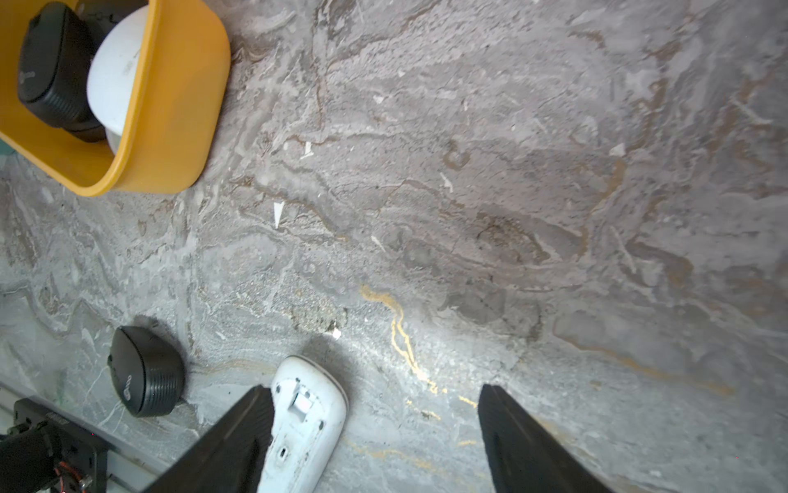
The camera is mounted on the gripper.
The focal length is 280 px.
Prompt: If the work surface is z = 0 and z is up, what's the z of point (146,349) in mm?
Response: 21

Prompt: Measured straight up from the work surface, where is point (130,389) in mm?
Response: 30

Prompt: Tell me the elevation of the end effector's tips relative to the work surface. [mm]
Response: 77

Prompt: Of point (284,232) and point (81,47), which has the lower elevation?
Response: point (284,232)

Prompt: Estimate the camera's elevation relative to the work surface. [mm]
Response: 166

